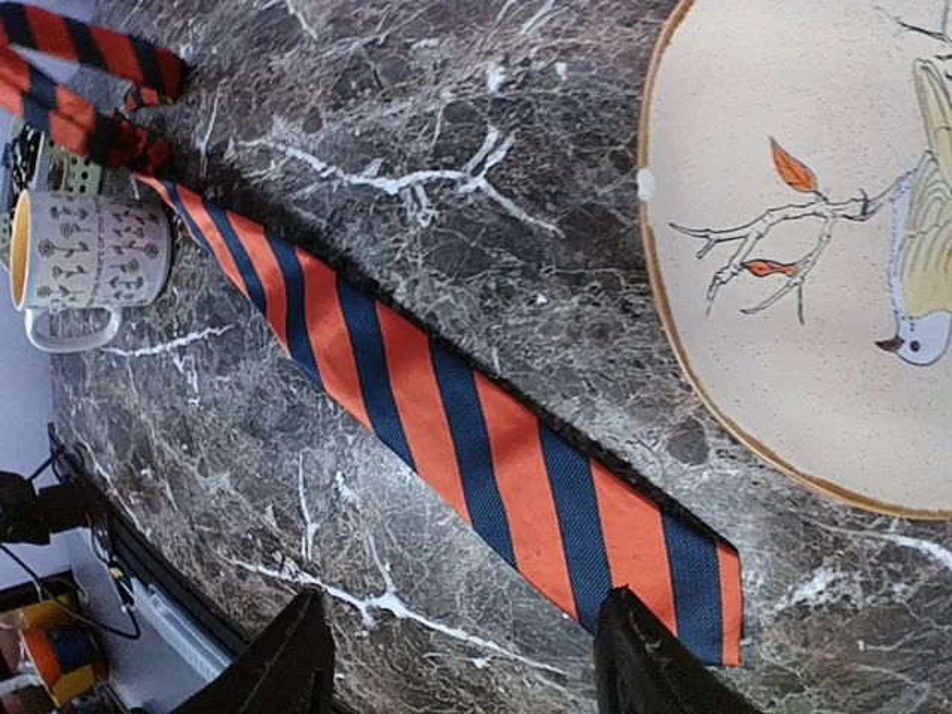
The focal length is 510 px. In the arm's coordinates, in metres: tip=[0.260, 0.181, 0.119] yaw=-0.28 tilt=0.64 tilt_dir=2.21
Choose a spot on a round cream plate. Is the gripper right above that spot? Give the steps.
Round cream plate: pixel (789, 298)
Where the gripper would land: (604, 479)
Error right in the image ≈ 0.064 m
Error up in the image ≈ 0.067 m
Image right, in the arm's axes = (cos(yaw), sin(yaw)) = (cos(-0.28), sin(-0.28)) = (0.961, -0.276)
Image up, in the arm's axes = (-sin(yaw), cos(yaw)) = (0.276, 0.961)
Move = error right × image right + error up × image up = 0.064 × (0.961, -0.276) + 0.067 × (0.276, 0.961) = (0.080, 0.047) m
Target = tip + move = (0.260, 0.181) + (0.080, 0.047) = (0.340, 0.228) m
Length of the move = √(0.080² + 0.047²) = 0.093 m
Lined up (within 0.02 m)? 0.093 ≥ 0.02, so no
